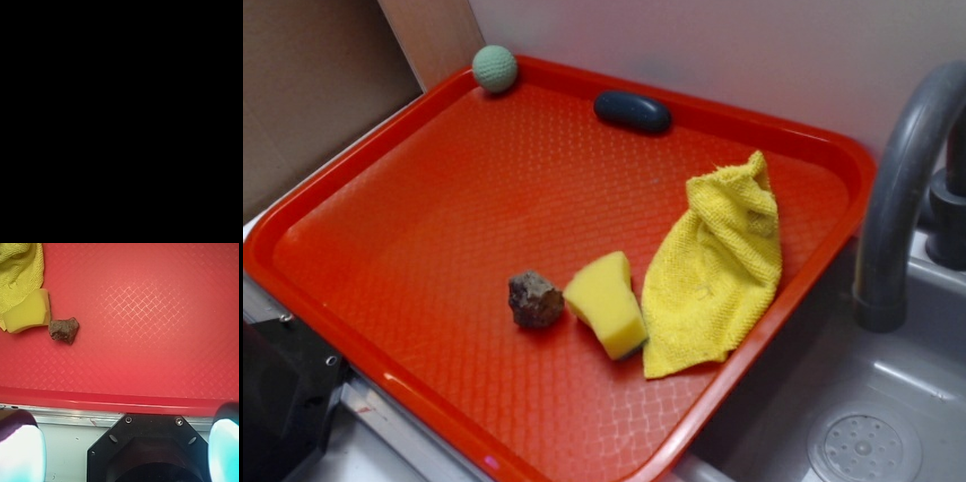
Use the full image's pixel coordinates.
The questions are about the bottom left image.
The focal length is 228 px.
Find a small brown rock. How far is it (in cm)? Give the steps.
Pixel: (64, 329)
Opposite edges: (59, 340), (65, 320)
Apparent span = √((65 - 59)² + (340 - 320)²) = 21 px
Physical span ≈ 2.5 cm
Depth = focal length × physical span / apparent span = 228 × 2.5 / 21 = 27.1 cm
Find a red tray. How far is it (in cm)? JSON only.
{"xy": [135, 391], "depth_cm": 27.0}
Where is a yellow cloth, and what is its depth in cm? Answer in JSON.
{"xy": [12, 267], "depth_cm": 27.8}
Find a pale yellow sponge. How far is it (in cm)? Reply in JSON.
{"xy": [29, 314], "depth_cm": 26.5}
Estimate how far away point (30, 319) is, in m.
0.264
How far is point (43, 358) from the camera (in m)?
0.276
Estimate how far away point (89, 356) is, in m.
0.275
